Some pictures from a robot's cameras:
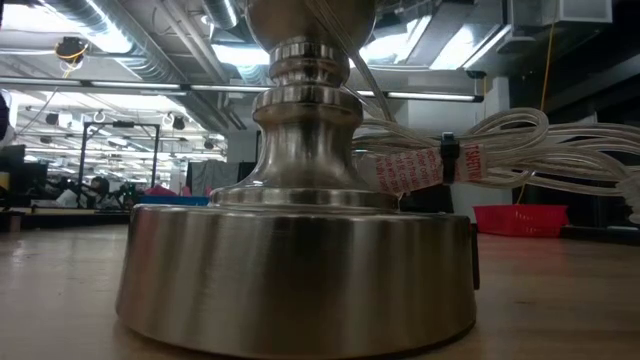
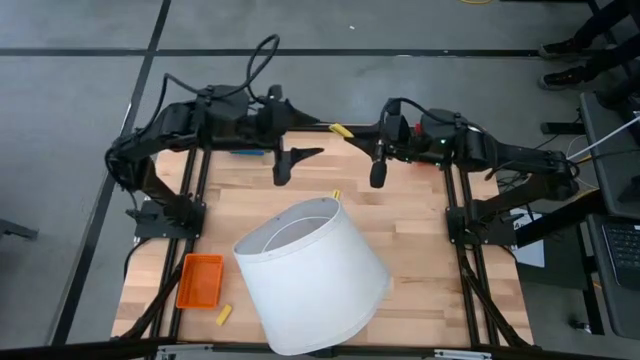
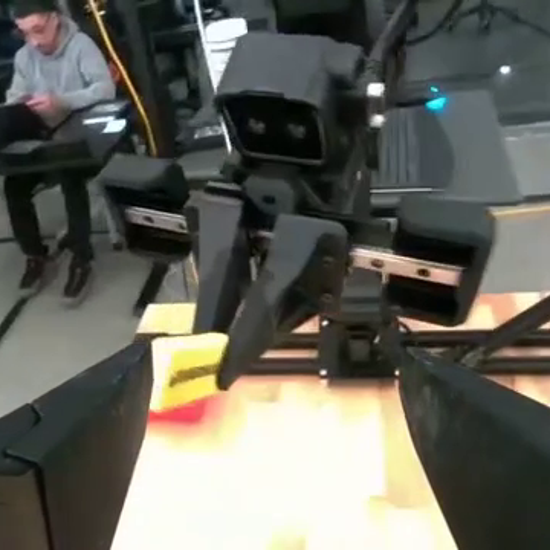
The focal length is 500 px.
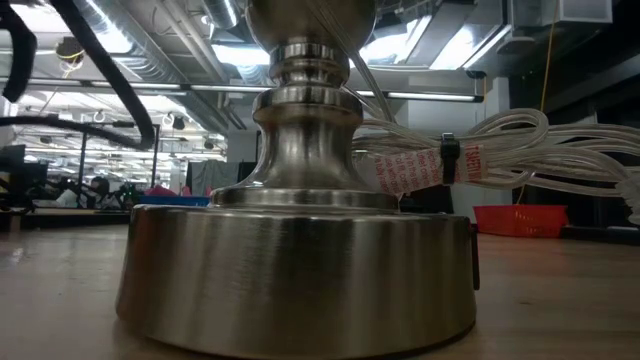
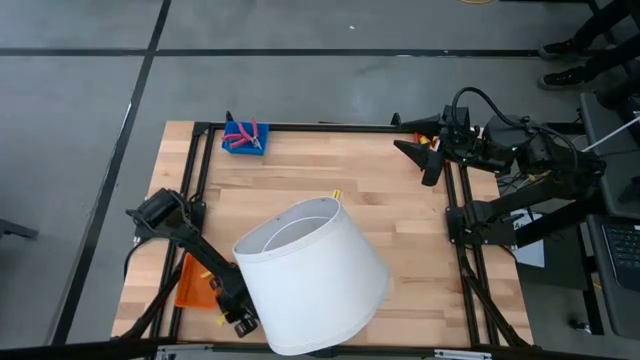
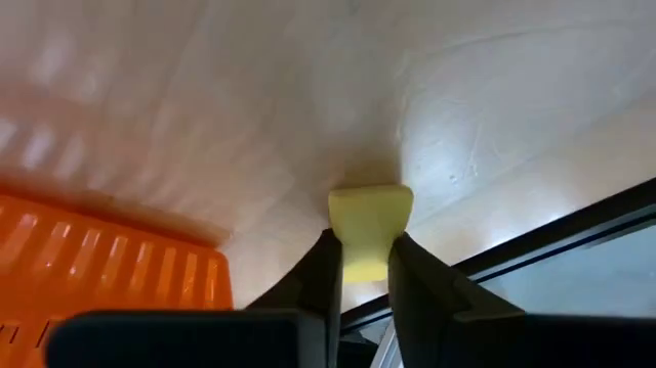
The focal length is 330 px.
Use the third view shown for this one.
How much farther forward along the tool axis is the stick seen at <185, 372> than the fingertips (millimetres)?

Roughly 64mm.

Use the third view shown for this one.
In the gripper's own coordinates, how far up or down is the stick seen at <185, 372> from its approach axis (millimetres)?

39mm down.

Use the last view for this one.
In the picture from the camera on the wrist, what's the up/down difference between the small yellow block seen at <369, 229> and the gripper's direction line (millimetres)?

9mm up.

